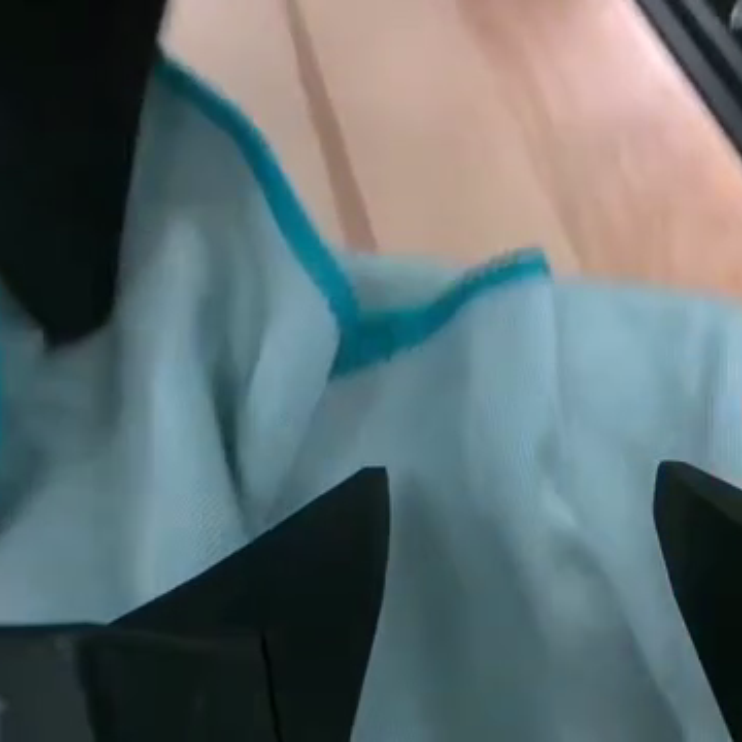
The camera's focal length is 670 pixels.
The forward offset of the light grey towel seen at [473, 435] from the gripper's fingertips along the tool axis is 2.2 cm.
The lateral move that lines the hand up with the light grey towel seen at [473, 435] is 0.7 cm to the left.
